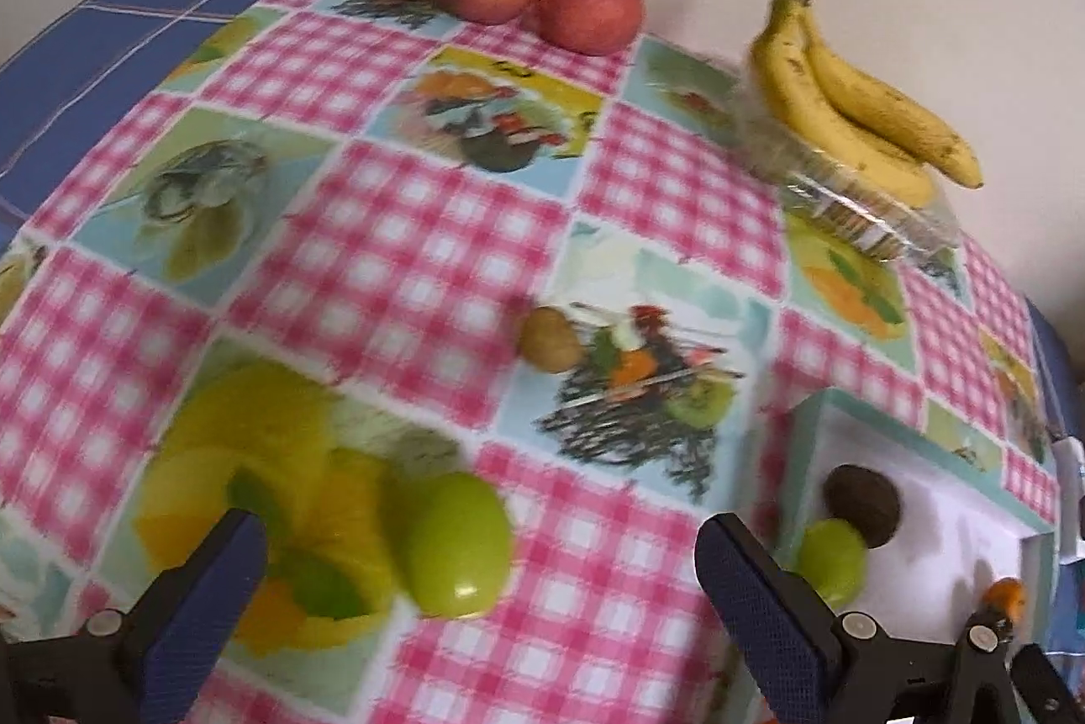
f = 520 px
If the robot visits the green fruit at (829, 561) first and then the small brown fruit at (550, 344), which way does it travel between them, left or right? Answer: Left
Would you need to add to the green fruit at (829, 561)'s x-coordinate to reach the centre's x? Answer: No
